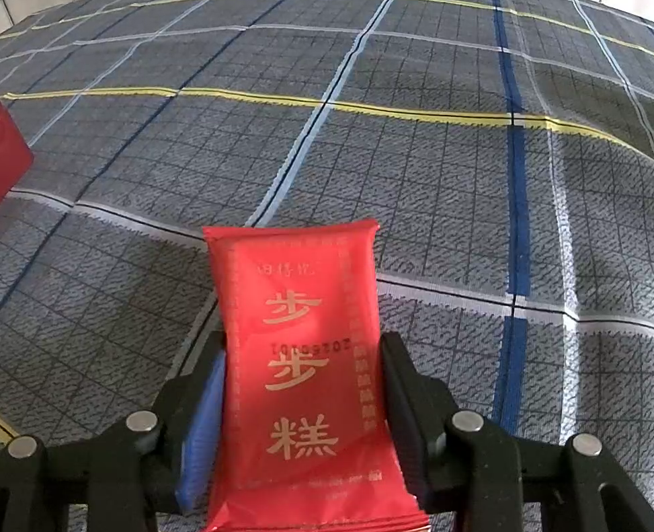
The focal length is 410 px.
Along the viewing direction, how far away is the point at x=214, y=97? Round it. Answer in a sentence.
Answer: In camera coordinates, the point at x=214, y=97 has a depth of 0.23 meters.
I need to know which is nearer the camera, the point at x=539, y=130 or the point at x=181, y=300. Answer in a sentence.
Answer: In the comparison between the point at x=539, y=130 and the point at x=181, y=300, the closer to the camera is the point at x=181, y=300.
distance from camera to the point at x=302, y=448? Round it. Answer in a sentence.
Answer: The point at x=302, y=448 appears at a camera distance of 0.10 meters.
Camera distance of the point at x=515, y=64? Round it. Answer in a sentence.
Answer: Looking through the camera, the point at x=515, y=64 is about 0.24 meters away.
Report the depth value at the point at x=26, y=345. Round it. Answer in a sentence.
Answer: The camera sees the point at x=26, y=345 at a depth of 0.13 meters.
